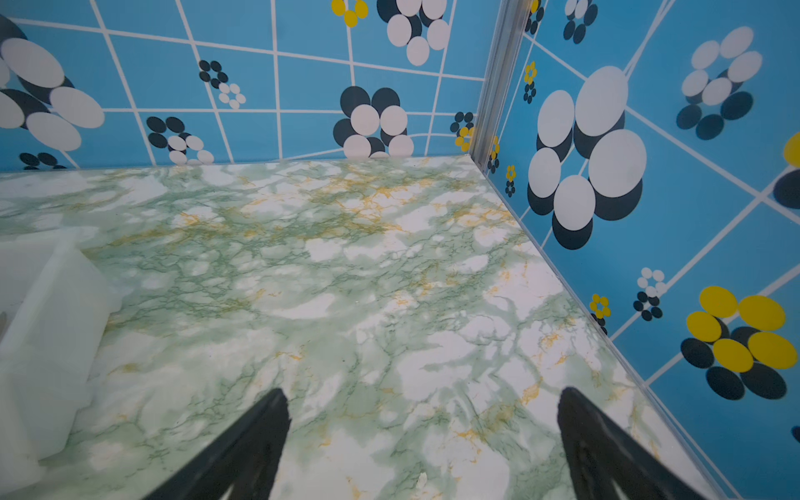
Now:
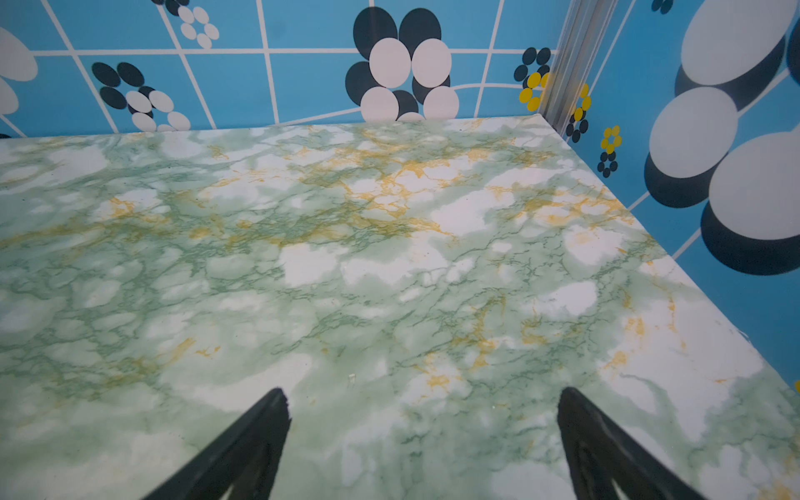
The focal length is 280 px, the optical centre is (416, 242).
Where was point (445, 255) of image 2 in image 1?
[405, 243]
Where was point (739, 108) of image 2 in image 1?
[560, 160]
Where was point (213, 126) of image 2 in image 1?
[232, 161]
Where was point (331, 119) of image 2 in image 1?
[322, 156]
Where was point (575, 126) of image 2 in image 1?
[492, 163]
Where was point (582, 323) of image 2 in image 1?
[478, 274]
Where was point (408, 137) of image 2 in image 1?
[379, 171]
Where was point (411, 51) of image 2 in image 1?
[380, 113]
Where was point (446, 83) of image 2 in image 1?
[404, 133]
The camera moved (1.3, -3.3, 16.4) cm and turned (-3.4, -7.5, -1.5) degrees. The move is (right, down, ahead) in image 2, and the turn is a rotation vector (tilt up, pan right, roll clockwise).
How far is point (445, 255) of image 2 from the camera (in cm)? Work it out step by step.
In image 1: (405, 243)
Lens distortion: small
Without the rotation = (405, 243) rotated by (3.4, 7.5, 1.5) degrees = (442, 227)
Parallax in y = 227 - 255 = -28 px
Pixels from centre = 227 - 242 = -15 px
Depth = (focal length × move down - pixels from centre × move ahead) / parallax = (280 × (-3.3) - (-15) × 16.4) / (-28) = (-924 - (-246)) / (-28) = -678 / (-28) = 24.2 cm
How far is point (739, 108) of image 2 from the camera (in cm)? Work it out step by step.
In image 1: (560, 160)
Lens distortion: small
Without the rotation = (560, 160) rotated by (3.4, 7.5, 1.5) degrees = (616, 139)
Parallax in x = 616 - 739 = -123 px
Pixels from centre = 616 - 416 = 200 px
Depth = (focal length × move right - pixels from centre × move ahead) / parallax = (280 × 1.3 - 200 × 16.4) / (-123) = (364 - 3280) / (-123) = -2916 / (-123) = 23.7 cm
